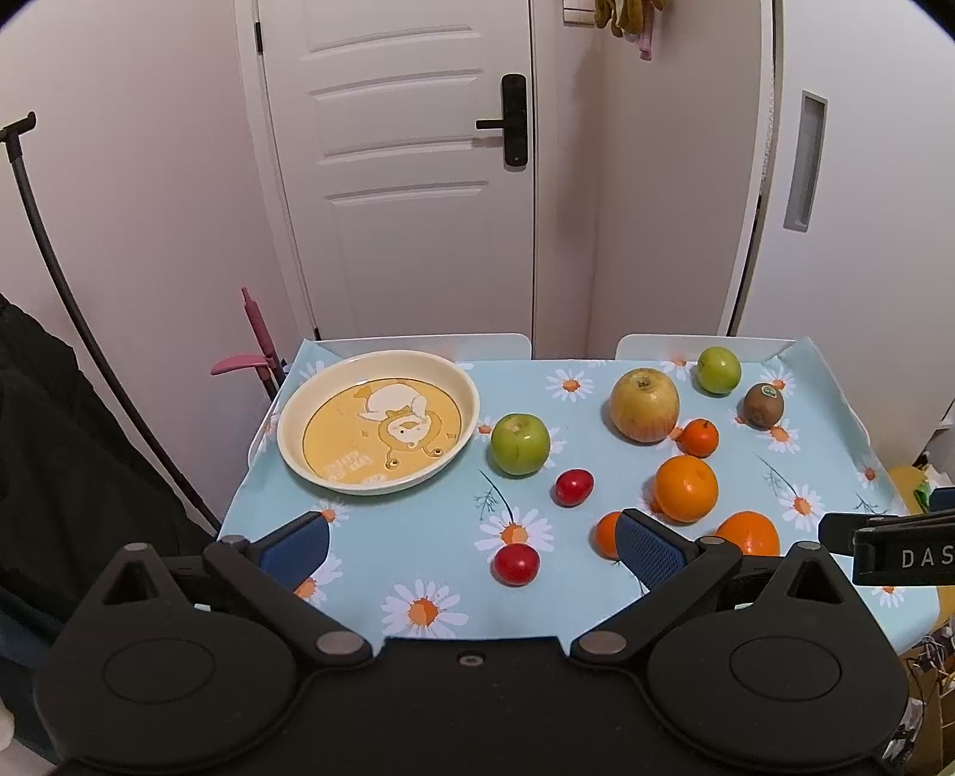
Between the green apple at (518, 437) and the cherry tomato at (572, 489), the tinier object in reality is the cherry tomato.
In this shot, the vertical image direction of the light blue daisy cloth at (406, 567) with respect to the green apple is down.
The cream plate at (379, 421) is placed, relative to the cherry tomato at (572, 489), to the left in this shot.
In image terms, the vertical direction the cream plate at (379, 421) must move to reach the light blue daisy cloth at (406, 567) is down.
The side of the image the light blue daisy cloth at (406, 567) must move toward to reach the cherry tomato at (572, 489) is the right.
